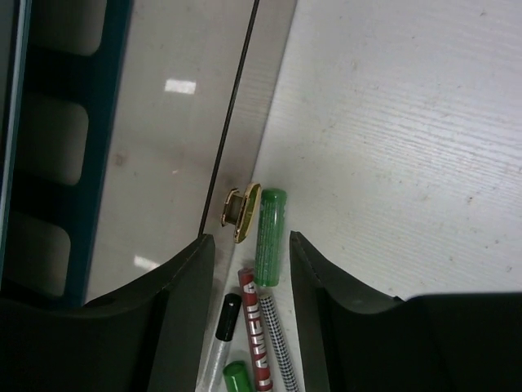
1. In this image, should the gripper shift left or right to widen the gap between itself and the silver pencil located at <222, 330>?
right
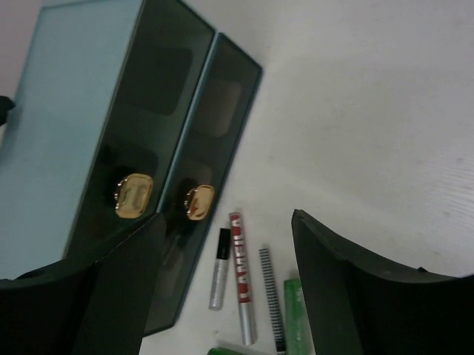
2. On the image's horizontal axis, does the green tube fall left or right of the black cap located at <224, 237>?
right
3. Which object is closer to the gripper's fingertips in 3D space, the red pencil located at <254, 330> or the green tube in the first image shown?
the green tube
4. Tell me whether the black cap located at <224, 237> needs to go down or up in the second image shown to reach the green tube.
down
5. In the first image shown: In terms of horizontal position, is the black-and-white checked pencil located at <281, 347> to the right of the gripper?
yes
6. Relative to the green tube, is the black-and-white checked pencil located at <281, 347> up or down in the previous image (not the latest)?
down
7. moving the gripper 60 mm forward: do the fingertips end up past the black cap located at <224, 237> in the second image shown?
no
